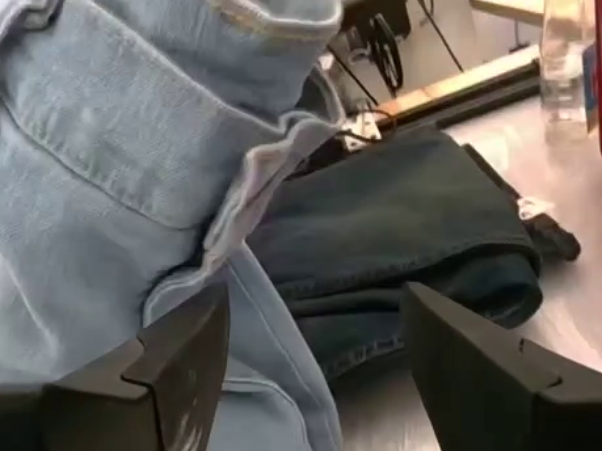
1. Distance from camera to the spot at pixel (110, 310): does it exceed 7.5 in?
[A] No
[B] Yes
A
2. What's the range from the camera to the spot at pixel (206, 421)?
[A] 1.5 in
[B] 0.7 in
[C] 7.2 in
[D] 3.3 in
D
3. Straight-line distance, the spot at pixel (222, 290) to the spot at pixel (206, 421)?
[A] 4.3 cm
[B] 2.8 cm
B
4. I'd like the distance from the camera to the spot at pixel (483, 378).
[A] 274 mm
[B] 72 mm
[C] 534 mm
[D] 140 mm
B
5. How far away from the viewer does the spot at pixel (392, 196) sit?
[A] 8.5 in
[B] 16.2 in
B
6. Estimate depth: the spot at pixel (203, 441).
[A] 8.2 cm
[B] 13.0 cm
A
